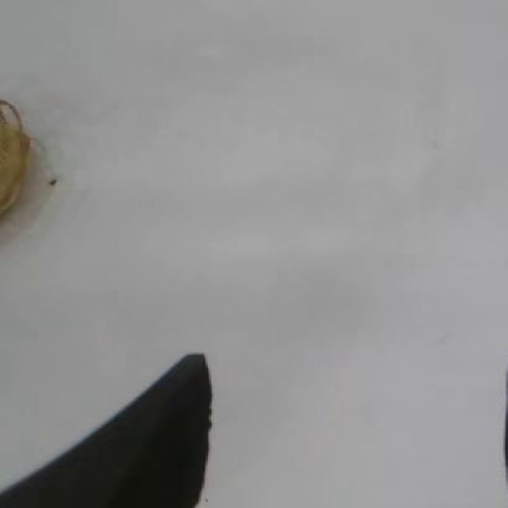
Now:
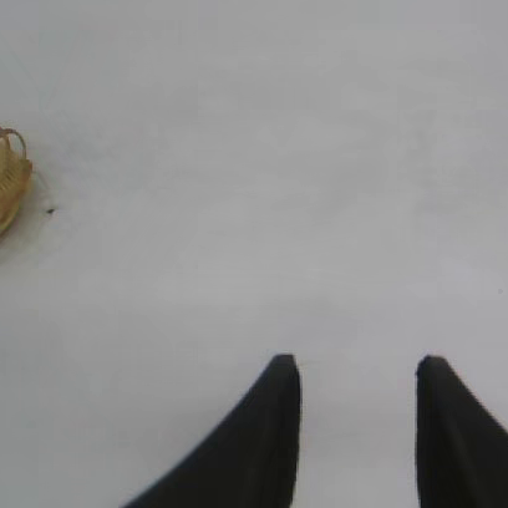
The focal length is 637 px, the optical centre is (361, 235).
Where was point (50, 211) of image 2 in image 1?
[52, 182]
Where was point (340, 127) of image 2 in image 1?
[344, 84]
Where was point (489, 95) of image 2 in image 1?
[502, 43]
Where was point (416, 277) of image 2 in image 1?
[421, 254]
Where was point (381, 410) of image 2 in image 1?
[386, 394]
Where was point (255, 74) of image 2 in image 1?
[254, 19]
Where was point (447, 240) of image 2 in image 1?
[453, 214]
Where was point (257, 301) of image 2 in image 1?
[263, 282]
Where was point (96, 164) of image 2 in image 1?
[94, 129]
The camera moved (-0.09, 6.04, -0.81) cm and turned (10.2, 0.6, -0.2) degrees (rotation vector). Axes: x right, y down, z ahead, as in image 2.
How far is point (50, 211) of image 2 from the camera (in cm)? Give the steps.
In image 1: (52, 182)
Lens distortion: small
Without the rotation = (52, 182) rotated by (-10.2, -0.6, 0.2) degrees = (43, 295)
Disparity in y = 295 - 211 = 84 px
Pixels from centre = 295 - 235 = 60 px
Depth = (focal length * move down - pixels from centre * move ahead) / disparity = (637 * 6.04 - 60 * (-0.81)) / 84 = (3847.48 - (-48.6)) / 84 = 3896.08 / 84 = 46.4 cm
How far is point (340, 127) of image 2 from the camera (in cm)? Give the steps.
In image 1: (344, 84)
Lens distortion: small
Without the rotation = (344, 84) rotated by (-10.2, -0.6, 0.2) degrees = (338, 200)
Disparity in y = 200 - 127 = 73 px
Pixels from centre = 200 - 235 = -35 px
Depth = (focal length * move down - pixels from centre * move ahead) / disparity = (637 * 6.04 - (-35) * (-0.81)) / 73 = (3847.48 - 28.35) / 73 = 3819.13 / 73 = 52.3 cm
